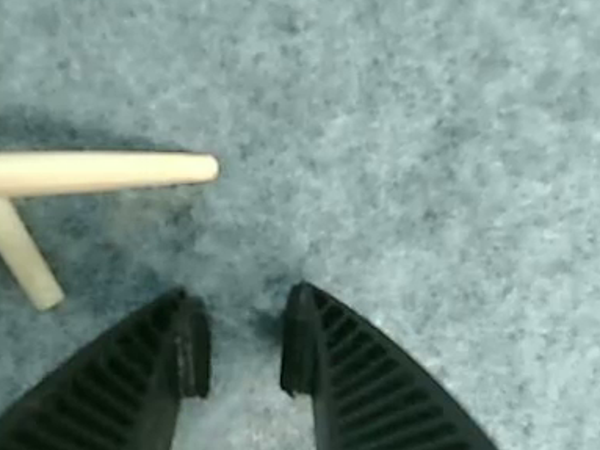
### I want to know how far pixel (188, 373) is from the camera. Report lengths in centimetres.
10.6 centimetres.

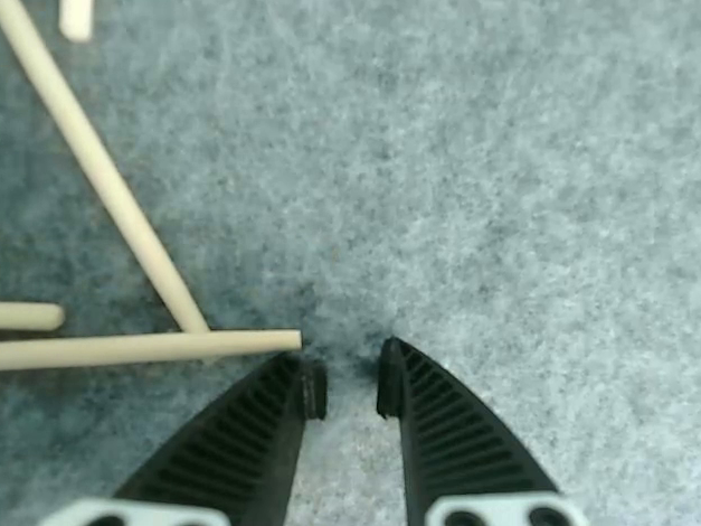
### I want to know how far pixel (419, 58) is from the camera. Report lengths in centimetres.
11.1 centimetres.

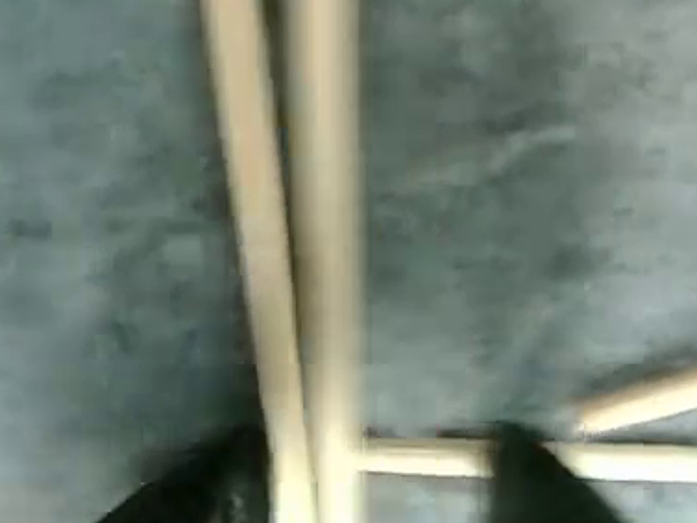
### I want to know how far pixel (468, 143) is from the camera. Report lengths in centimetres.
11.3 centimetres.

